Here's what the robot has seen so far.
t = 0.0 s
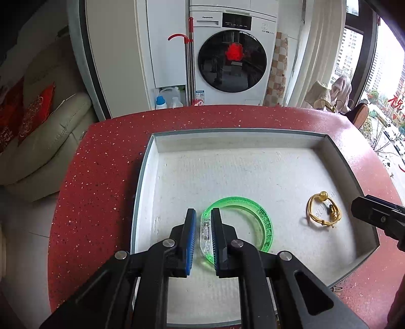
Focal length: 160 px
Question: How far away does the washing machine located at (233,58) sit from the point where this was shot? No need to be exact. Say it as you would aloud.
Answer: eighty-four centimetres

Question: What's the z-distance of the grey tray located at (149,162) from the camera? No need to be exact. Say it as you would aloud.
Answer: eighteen centimetres

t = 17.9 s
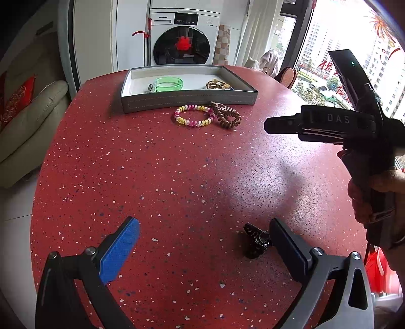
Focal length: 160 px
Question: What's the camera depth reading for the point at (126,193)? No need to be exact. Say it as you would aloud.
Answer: sixteen centimetres

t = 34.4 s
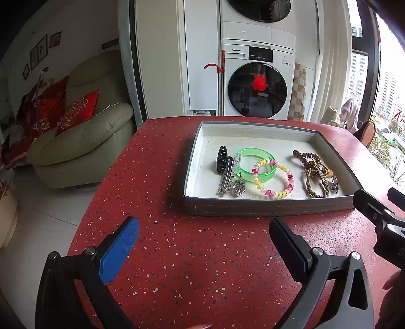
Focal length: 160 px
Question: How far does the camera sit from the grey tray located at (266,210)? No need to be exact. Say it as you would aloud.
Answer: seventeen centimetres

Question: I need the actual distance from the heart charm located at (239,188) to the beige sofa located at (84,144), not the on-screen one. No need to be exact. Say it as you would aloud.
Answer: eighty-seven centimetres

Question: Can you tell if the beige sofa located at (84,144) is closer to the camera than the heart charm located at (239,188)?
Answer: no

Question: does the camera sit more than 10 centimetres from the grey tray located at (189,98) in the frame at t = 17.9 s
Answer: yes

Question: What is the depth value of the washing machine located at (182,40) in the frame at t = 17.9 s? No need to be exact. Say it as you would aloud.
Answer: ninety-four centimetres

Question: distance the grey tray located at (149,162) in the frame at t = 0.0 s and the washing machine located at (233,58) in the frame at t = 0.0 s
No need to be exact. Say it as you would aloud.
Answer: one hundred five centimetres

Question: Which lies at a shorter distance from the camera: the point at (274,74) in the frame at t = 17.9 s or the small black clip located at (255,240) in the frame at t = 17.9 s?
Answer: the small black clip located at (255,240) in the frame at t = 17.9 s

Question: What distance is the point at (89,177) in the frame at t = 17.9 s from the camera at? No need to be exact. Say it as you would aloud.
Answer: seventeen centimetres

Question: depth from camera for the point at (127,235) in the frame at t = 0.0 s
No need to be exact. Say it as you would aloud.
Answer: fifteen centimetres

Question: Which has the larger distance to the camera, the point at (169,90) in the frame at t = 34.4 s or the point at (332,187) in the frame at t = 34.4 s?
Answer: the point at (169,90) in the frame at t = 34.4 s

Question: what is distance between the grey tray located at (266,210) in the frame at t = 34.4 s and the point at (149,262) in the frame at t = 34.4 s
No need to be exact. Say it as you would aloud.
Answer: fifteen centimetres

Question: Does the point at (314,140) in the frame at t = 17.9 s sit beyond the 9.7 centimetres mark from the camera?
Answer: yes

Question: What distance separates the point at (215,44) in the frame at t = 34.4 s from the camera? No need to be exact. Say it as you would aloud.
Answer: eighty-six centimetres

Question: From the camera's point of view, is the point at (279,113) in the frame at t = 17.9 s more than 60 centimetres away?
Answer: no

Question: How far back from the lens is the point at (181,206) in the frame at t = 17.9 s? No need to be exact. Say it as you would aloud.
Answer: seventeen centimetres

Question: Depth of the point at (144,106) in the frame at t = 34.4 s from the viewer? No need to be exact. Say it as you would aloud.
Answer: ninety-three centimetres

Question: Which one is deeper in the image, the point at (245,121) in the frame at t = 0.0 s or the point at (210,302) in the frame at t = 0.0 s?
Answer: the point at (245,121) in the frame at t = 0.0 s

